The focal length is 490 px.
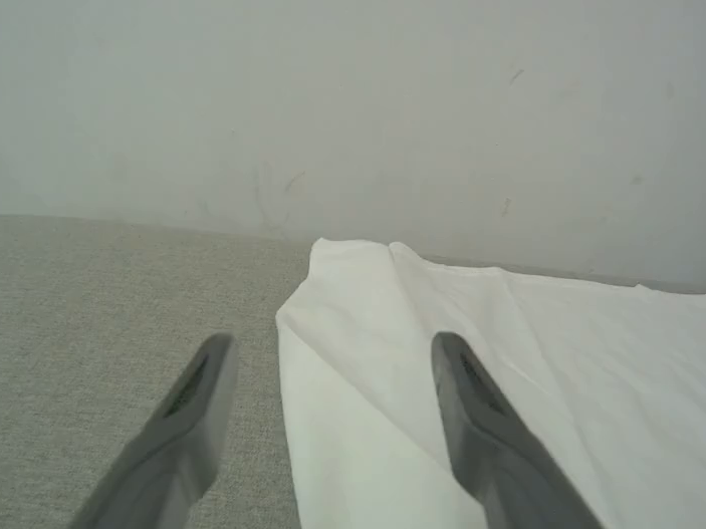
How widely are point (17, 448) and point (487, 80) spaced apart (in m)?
0.453

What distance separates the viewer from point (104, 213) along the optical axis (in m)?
0.565

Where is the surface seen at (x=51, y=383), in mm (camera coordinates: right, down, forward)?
(-144, 57, 231)

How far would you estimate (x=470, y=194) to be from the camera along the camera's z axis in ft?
1.757

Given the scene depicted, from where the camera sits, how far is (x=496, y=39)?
0.449 metres

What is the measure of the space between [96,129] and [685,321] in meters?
0.549

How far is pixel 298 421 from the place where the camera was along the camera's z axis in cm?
21.2

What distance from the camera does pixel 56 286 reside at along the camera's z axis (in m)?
0.304

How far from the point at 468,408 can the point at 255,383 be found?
6.91 inches

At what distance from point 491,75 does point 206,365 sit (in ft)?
1.479

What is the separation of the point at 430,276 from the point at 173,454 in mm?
286

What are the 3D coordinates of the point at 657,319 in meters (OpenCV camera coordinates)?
(0.197, 0.036, 0.318)

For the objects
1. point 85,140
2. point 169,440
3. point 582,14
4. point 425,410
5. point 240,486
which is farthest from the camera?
point 85,140

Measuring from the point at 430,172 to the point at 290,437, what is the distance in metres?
0.374

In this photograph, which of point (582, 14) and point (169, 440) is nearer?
point (169, 440)

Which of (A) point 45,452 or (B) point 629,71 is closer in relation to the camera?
(A) point 45,452

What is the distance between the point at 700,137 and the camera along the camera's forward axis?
1.613ft

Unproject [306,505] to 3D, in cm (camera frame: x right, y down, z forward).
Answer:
(-1.8, 9.1, 18.3)

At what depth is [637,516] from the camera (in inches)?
7.49

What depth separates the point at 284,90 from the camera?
0.481 m

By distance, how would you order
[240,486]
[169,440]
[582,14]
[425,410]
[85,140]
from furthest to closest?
[85,140], [582,14], [425,410], [240,486], [169,440]

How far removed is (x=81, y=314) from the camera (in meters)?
0.280

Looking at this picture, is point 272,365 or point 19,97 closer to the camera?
point 272,365
